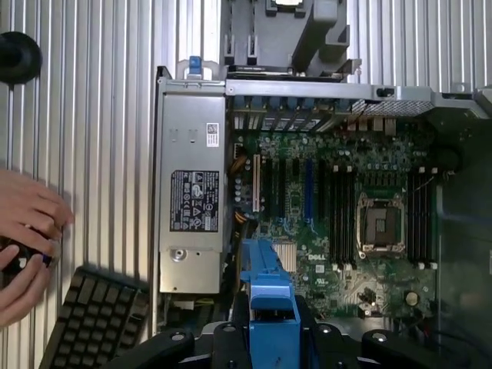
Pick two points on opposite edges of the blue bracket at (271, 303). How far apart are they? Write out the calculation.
Actual size: about 1.6 cm
Endpoints: (250, 306), (294, 301)
Apparent size = sqrt((294 - 250)^2 + (306 - 301)^2) = 44 px
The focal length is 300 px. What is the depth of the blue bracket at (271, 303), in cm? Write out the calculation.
Distance from the camera = focal length * actual size / apparent size = 300 * 1.6 / 44 = 10.9 cm
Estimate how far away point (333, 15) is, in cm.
35.0
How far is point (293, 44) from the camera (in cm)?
48.6
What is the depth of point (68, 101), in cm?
48.2
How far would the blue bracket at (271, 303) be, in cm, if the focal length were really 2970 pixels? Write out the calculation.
Distance from the camera = focal length * actual size / apparent size = 2970 * 1.6 / 44 = 108.0 cm
